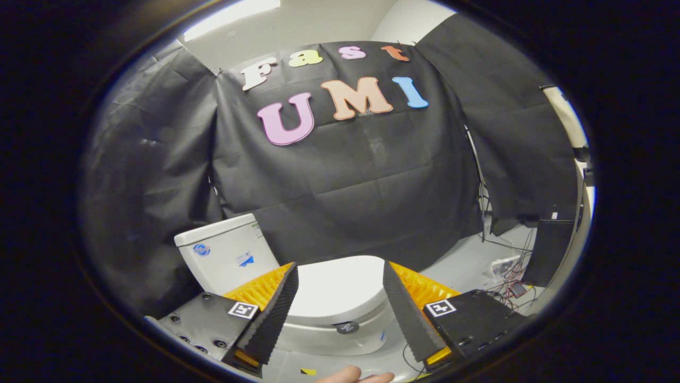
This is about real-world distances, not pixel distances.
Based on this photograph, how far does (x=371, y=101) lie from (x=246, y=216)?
0.850 m

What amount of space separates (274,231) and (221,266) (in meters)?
0.435

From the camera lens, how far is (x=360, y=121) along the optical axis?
782 mm

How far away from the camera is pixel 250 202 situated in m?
0.801

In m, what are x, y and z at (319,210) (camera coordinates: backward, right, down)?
(-0.816, -0.122, 0.065)

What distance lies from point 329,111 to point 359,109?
15.0cm

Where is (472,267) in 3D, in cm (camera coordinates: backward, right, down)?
(-69.5, 70.2, 43.9)

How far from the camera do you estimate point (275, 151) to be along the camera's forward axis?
0.793 metres

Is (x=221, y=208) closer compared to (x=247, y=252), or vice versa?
(x=247, y=252)

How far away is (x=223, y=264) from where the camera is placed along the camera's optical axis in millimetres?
395

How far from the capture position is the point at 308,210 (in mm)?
816

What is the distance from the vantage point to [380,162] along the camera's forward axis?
804 millimetres

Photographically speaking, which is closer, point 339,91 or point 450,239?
point 339,91

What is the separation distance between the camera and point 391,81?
77.8cm

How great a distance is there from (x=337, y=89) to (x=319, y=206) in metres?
0.707

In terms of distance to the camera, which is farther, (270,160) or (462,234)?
(462,234)

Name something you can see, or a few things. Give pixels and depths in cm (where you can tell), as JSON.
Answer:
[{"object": "toilet lid", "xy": [340, 284]}, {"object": "pale floor", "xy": [462, 266], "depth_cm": 75.9}]

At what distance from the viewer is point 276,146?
2.594 ft
